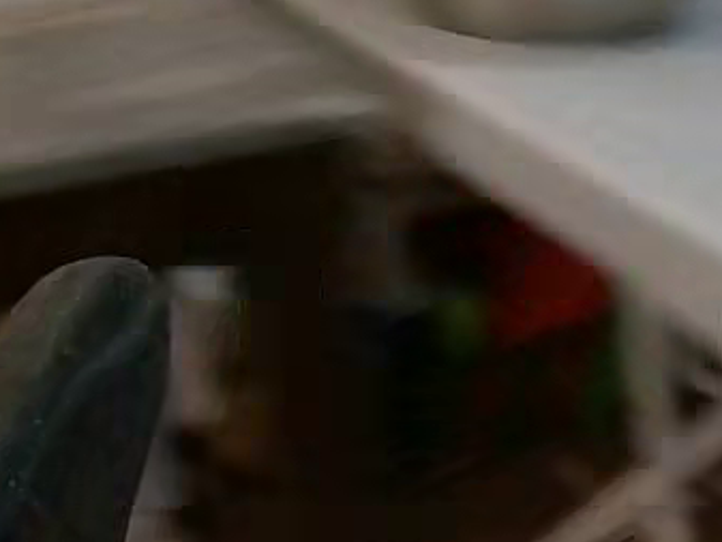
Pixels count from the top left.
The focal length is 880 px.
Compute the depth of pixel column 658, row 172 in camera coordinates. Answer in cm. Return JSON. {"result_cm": 43.4}
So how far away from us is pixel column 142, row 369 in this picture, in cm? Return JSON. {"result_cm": 8.9}
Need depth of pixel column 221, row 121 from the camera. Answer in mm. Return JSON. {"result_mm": 497}
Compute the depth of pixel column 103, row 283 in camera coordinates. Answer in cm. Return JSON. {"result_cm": 8.9}
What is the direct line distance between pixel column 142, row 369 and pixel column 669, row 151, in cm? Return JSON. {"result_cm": 41.8}
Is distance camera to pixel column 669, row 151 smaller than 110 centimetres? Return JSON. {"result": true}
